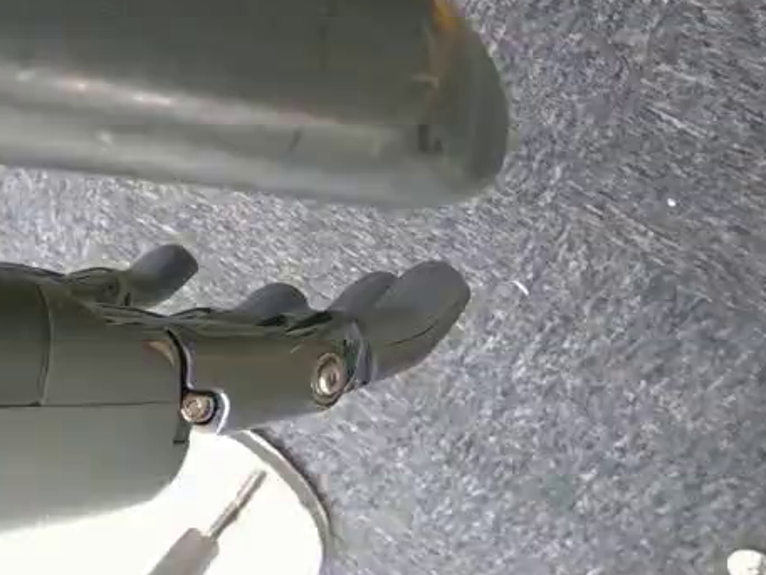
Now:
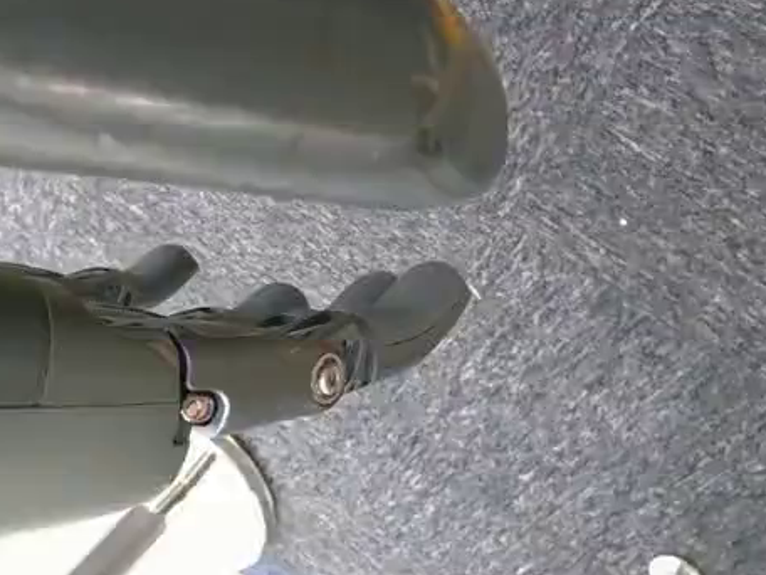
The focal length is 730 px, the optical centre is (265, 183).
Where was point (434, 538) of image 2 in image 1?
[496, 546]
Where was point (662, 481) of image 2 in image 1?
[735, 471]
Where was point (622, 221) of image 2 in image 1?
[670, 201]
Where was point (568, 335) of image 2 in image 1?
[622, 324]
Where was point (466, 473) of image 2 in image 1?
[525, 475]
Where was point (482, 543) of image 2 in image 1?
[548, 548]
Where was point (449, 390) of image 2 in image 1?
[501, 391]
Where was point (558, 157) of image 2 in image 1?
[597, 140]
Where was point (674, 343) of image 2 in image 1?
[735, 325]
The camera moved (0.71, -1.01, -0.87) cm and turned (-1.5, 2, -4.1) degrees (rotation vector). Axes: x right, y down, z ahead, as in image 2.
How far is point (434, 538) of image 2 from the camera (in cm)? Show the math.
Match in image 1: (496, 546)
Lens distortion: small
Corrected for the turn = (496, 546) rotated by (1.5, -2, 4.1) degrees = (440, 533)
Disparity in x = 440 - 434 = 6 px, too small to triangulate
Estimated depth ≈ 90.3 cm
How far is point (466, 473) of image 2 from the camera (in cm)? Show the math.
Match in image 1: (525, 475)
Lens distortion: small
Corrected for the turn = (525, 475) rotated by (1.5, -2, 4.1) degrees = (474, 466)
Disparity in x = 474 - 466 = 8 px, too small to triangulate
Estimated depth ≈ 83.1 cm
